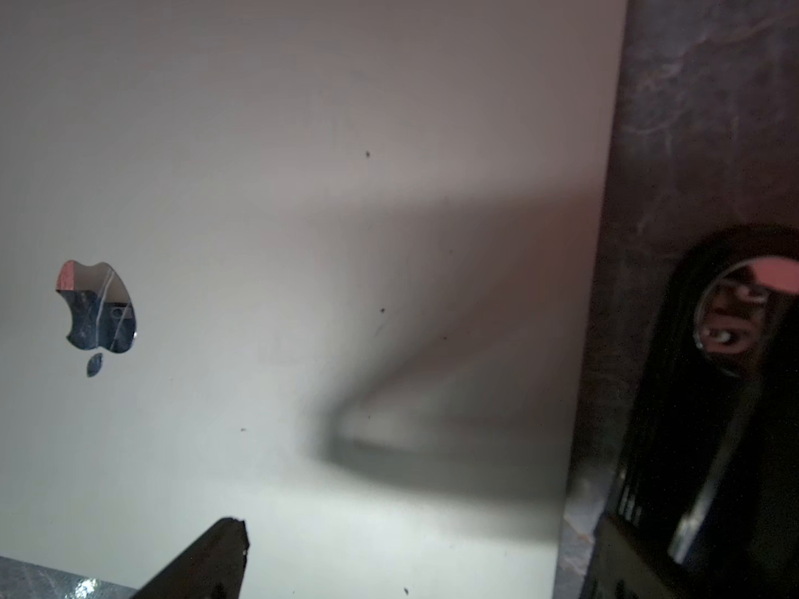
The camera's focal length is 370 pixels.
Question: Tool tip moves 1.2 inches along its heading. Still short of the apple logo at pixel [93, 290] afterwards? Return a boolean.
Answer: true

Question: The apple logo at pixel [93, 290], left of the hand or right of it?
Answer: left

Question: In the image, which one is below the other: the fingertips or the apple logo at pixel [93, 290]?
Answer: the fingertips

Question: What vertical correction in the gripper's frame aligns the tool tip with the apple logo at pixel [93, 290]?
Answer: up by 1.6 inches

